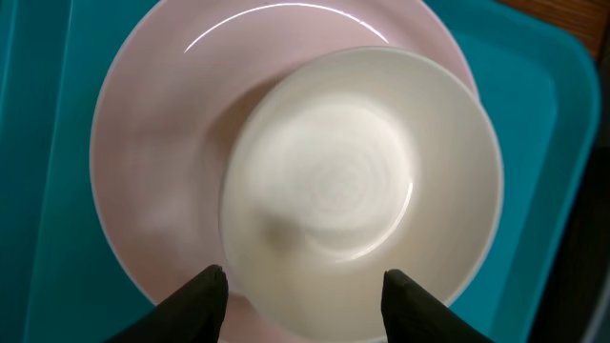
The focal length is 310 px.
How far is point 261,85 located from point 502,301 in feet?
0.698

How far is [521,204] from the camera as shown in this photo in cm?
20.4

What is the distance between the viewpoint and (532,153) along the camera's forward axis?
0.657ft

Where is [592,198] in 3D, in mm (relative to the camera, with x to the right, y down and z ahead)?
(184, 17, 198)

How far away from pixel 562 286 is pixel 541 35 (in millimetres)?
166

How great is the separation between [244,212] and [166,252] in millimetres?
42

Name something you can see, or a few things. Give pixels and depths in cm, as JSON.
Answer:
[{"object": "white bowl", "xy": [357, 181], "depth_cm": 17.2}, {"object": "pale pink plate", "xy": [157, 163], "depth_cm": 14.5}]

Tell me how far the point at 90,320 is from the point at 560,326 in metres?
0.287

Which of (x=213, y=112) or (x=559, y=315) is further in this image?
(x=559, y=315)

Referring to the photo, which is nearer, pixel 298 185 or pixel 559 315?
pixel 298 185

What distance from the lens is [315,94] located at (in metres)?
0.157

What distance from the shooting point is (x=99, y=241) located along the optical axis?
0.149m

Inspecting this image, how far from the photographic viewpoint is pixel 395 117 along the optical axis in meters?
0.170

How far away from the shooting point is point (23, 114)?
5.01 inches

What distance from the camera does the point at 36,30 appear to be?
125 millimetres

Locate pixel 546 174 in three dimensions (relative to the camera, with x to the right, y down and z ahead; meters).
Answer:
(0.156, 0.002, 0.199)

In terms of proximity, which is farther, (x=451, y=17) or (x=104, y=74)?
(x=451, y=17)

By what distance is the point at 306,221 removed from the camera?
169mm
